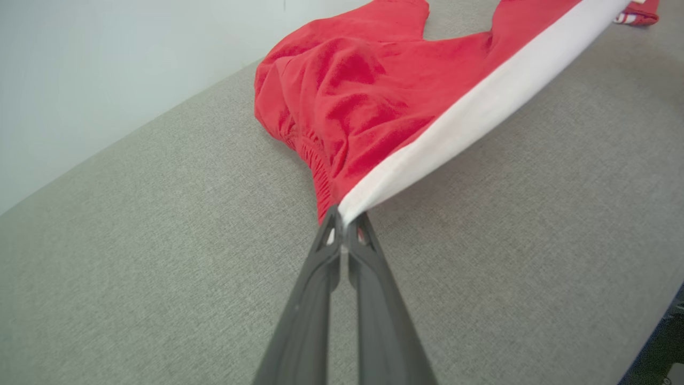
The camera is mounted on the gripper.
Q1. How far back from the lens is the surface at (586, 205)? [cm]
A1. approximately 17.2 cm

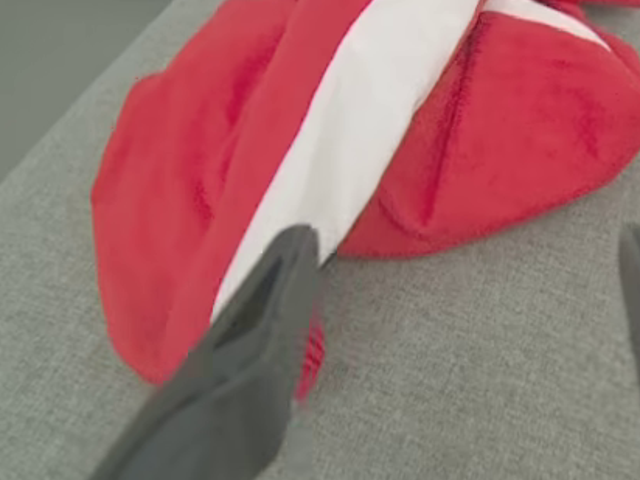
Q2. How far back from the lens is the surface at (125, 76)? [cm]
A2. approximately 28.9 cm

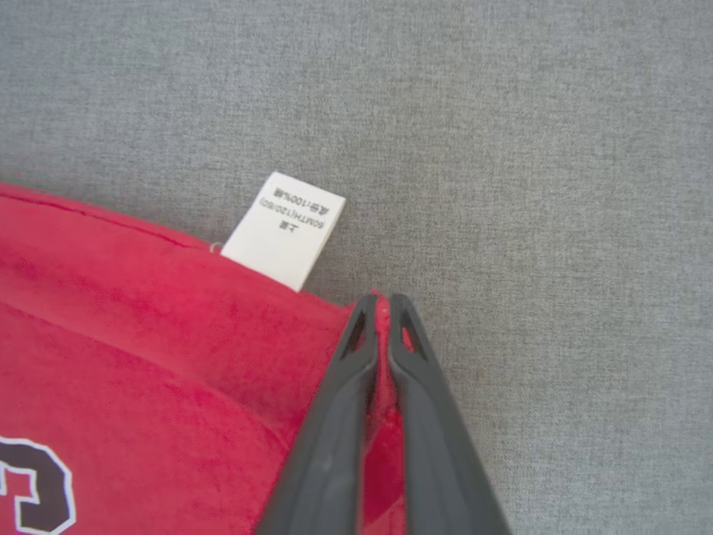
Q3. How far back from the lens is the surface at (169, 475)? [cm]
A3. approximately 14.4 cm

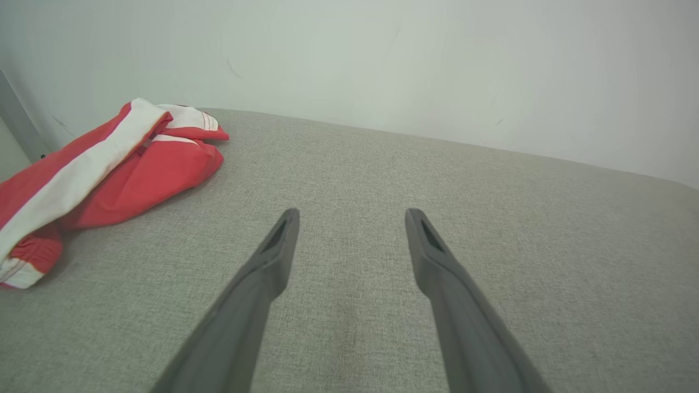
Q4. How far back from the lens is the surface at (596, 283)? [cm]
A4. approximately 21.6 cm

